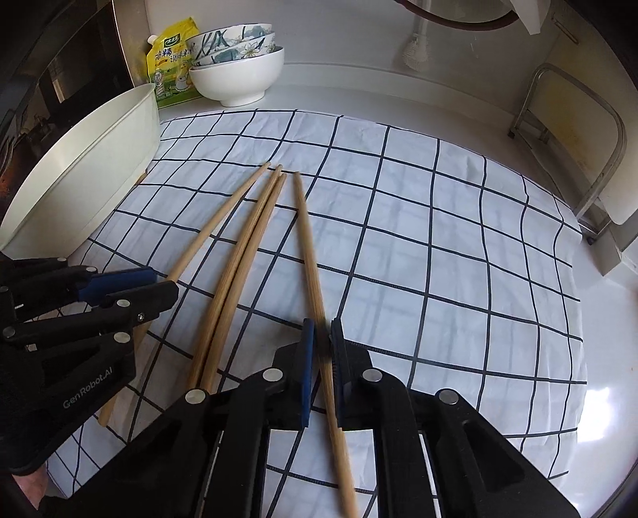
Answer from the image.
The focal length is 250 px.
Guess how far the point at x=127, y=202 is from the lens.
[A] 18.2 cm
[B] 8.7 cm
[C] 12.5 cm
[A]
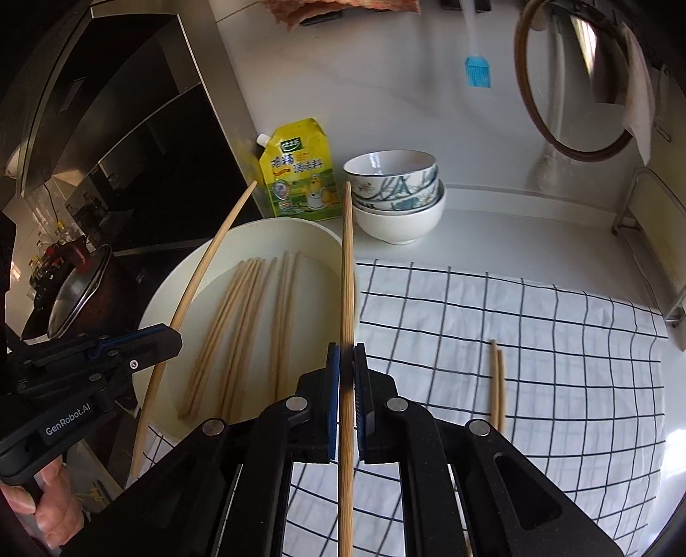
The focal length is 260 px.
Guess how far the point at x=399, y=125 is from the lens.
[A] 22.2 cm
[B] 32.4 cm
[B]
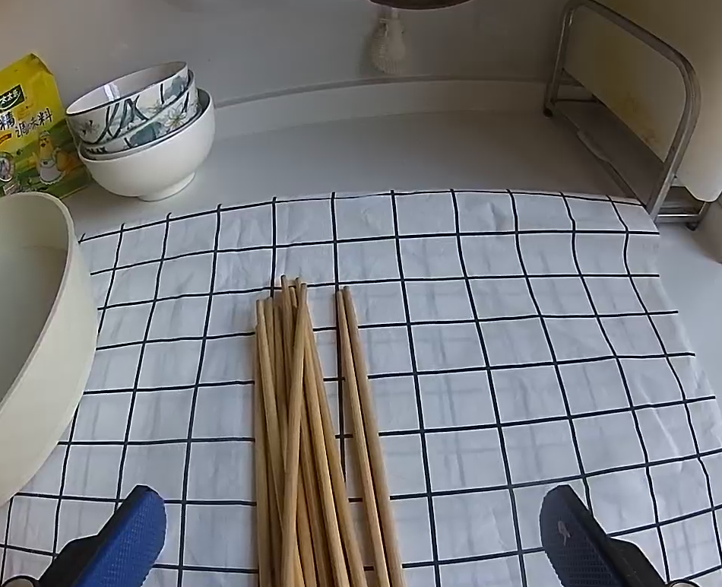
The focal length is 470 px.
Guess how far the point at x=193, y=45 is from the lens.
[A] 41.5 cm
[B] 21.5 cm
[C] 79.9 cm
[A]
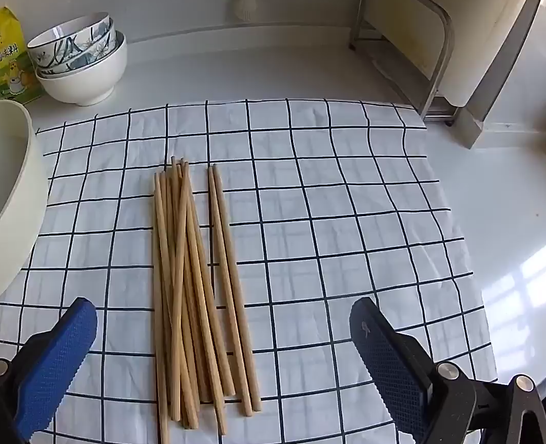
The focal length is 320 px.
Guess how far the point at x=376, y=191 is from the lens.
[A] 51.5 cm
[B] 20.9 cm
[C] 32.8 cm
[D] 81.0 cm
[C]
